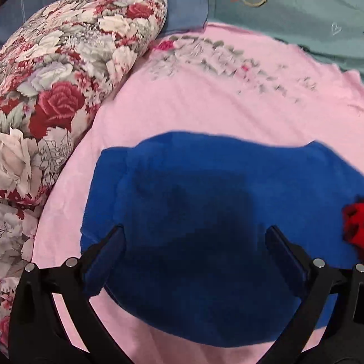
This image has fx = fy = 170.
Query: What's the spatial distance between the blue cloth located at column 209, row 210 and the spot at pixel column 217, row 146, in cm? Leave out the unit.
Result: 5.6
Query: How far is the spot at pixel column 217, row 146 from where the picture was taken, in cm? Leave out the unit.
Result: 14.4
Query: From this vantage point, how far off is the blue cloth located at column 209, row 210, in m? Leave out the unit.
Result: 0.123
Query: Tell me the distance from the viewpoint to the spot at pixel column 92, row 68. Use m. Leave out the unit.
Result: 0.170
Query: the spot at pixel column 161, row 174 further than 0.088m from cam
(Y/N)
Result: Y.
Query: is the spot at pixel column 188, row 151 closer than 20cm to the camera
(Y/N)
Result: Y.
